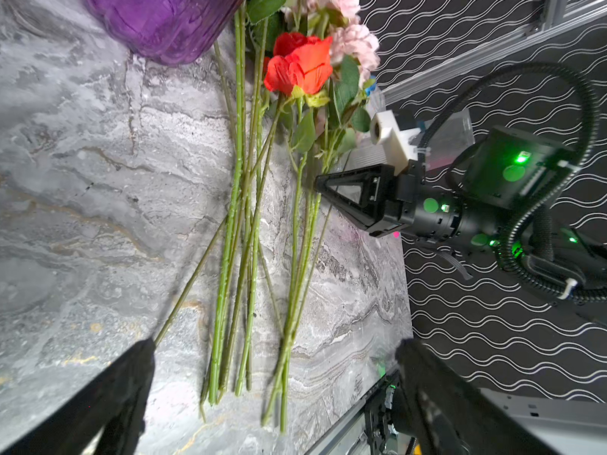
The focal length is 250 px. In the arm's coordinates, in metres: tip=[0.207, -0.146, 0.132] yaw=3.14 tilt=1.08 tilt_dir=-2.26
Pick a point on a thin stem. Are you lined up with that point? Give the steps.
Thin stem: at (202, 261)
Spot straight below the gripper: (131, 330)
Offset right in the picture ≈ 0.047 m
Offset up in the picture ≈ 0.047 m
Picture right, in the arm's axes = (cos(yaw), sin(yaw)) = (cos(3.14), sin(3.14)) = (-1.000, 0.002)
Picture up, in the arm's axes = (-sin(yaw), cos(yaw)) = (-0.002, -1.000)
Move = offset right × picture right + offset up × picture up = 0.047 × (-1.000, 0.002) + 0.047 × (-0.002, -1.000) = (-0.047, -0.047) m
New position = tip + move = (0.207, -0.146) + (-0.047, -0.047) = (0.160, -0.193) m
Length of the move = √((-0.047)² + (-0.047)²) = 0.066 m
Lined up (within 0.02 m)? 0.066 ≥ 0.02, so no
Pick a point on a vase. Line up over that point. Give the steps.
Vase: at (139, 24)
Spot straight below the gripper: (131, 330)
Offset right in the picture ≈ -0.033 m (measured in the arm's xy plane; from this camera angle, the point appears right of the landing spot)
Offset up in the picture ≈ 0.205 m
Picture right, in the arm's axes = (cos(yaw), sin(yaw)) = (cos(3.14), sin(3.14)) = (-1.000, 0.002)
Picture up, in the arm's axes = (-sin(yaw), cos(yaw)) = (-0.002, -1.000)
Move = offset right × picture right + offset up × picture up = -0.033 × (-1.000, 0.002) + 0.205 × (-0.002, -1.000) = (0.033, -0.205) m
New position = tip + move = (0.207, -0.146) + (0.033, -0.205) = (0.240, -0.351) m
Length of the move = √(0.033² + (-0.205)²) = 0.208 m
Lined up before the move (within 0.02 m)? 0.208 ≥ 0.02, so no
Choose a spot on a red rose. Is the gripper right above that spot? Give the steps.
Red rose: at (298, 65)
Spot straight below the gripper: (131, 330)
Offset right in the picture ≈ 0.090 m
Offset up in the picture ≈ 0.224 m
Picture right, in the arm's axes = (cos(yaw), sin(yaw)) = (cos(3.14), sin(3.14)) = (-1.000, 0.002)
Picture up, in the arm's axes = (-sin(yaw), cos(yaw)) = (-0.002, -1.000)
Move = offset right × picture right + offset up × picture up = 0.090 × (-1.000, 0.002) + 0.224 × (-0.002, -1.000) = (-0.090, -0.224) m
New position = tip + move = (0.207, -0.146) + (-0.090, -0.224) = (0.117, -0.370) m
Length of the move = √((-0.090)² + (-0.224)²) = 0.241 m
Lined up (within 0.02 m)? 0.241 ≥ 0.02, so no
